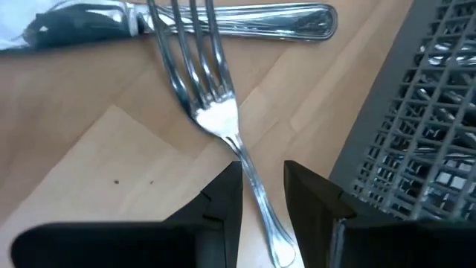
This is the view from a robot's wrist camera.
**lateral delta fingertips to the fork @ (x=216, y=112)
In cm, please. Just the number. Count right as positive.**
-2.1

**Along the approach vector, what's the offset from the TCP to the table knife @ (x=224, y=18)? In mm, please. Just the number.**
27

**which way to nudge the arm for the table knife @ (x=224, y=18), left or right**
left

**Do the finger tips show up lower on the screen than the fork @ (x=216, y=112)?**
yes

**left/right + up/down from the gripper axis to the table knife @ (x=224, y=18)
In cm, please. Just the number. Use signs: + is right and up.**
(-1.7, 6.6)

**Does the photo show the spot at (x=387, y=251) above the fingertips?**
no

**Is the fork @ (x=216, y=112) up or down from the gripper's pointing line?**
up

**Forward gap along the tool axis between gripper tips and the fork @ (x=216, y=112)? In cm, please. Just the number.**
2.2

